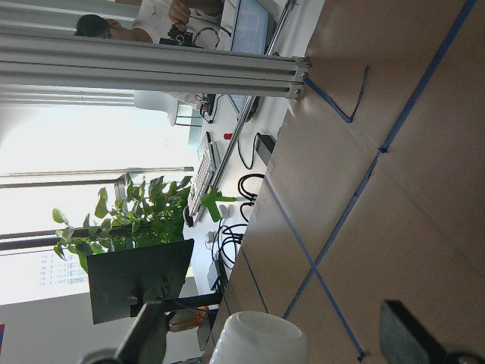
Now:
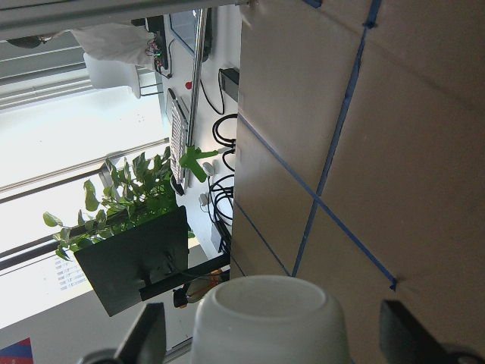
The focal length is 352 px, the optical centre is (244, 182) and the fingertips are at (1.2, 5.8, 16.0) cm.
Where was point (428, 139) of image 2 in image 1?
[409, 248]
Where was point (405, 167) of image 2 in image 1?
[388, 263]
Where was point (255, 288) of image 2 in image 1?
[261, 319]
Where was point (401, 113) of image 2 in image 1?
[393, 221]
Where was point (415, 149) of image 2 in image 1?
[398, 251]
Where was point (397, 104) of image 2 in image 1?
[391, 213]
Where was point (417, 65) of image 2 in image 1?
[411, 190]
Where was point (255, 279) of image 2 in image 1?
[261, 314]
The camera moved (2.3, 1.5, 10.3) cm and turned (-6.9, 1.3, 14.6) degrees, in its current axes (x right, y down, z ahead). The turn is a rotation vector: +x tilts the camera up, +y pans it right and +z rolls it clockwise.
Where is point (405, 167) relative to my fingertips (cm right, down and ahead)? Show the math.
Same point in image 1: (388, 263)
Lens distortion: small
With the camera's turn undone = (388, 263) rotated by (6.9, -1.3, -14.6) degrees = (387, 183)
Disparity in x = 387 - 405 = -18 px
Pixels from centre = 387 - 244 = 143 px
Depth = (focal length · move right - pixels from centre · move ahead) / disparity = (352 · 2.3 - 143 · 10.3) / (-18) = (809.6 - 1472.9) / (-18) = -663.3 / (-18) = 36.8 cm
Right of the camera = (x - centre x) · depth / focal length = (405 - 244) · 36.8 / 352 = 16.8 cm
Down from the camera = (y - centre y) · depth / focal length = (167 - 182) · 36.8 / 352 = -1.6 cm
From the fingertips = (right, down, depth) - fingertips = (16.8, -1.6, 36.8) - (1.2, 5.8, 16.0) = (15.6, -7.4, 20.8) cm
If I closed now, would that point be between the fingertips? no
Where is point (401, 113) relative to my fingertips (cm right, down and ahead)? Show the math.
Same point in image 1: (393, 221)
Lens distortion: small
With the camera's turn undone = (393, 221) rotated by (6.9, -1.3, -14.6) degrees = (383, 141)
Disparity in y = 141 - 113 = 28 px
Pixels from centre = 141 - 182 = -41 px
Depth = (focal length · move down - pixels from centre · move ahead) / disparity = (352 · 1.5 - (-41) · 10.3) / 28 = (528 - (-422.3)) / 28 = 950.3 / 28 = 33.9 cm
Right of the camera = (x - centre x) · depth / focal length = (401 - 244) · 33.9 / 352 = 15.1 cm
Down from the camera = (y - centre y) · depth / focal length = (113 - 182) · 33.9 / 352 = -6.6 cm
From the fingertips = (right, down, depth) - fingertips = (15.1, -6.6, 33.9) - (1.2, 5.8, 16.0) = (13.9, -12.4, 17.9) cm
If I closed now, would that point be between the fingertips? no
